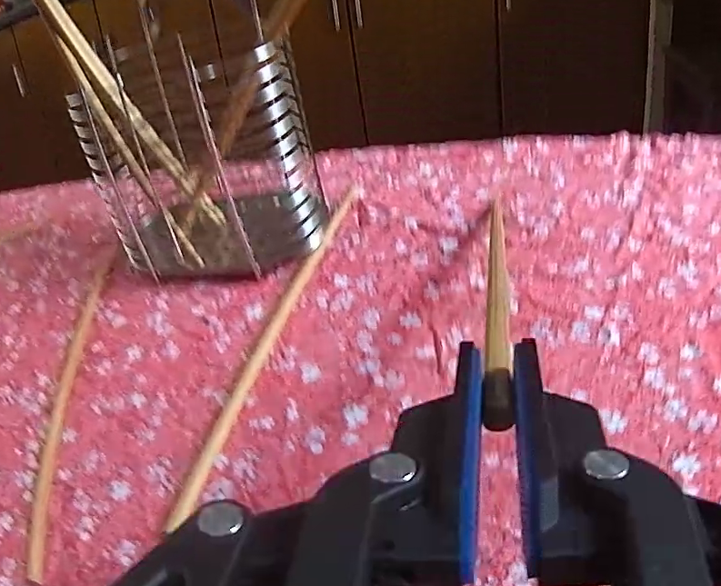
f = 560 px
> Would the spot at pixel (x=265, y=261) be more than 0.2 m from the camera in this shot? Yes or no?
yes
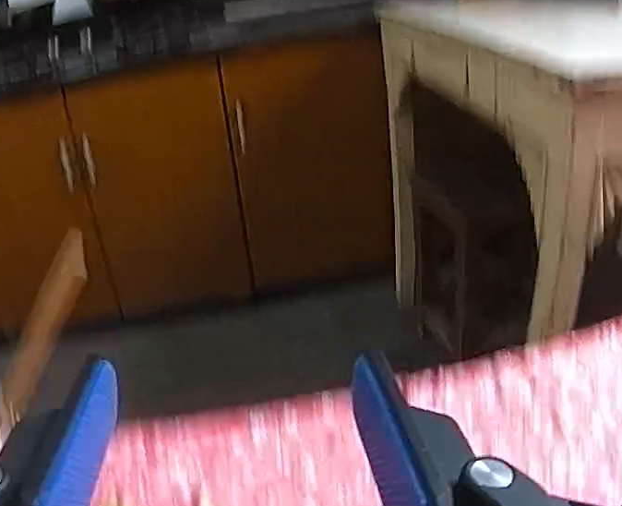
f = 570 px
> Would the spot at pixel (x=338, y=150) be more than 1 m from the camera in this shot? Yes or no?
yes
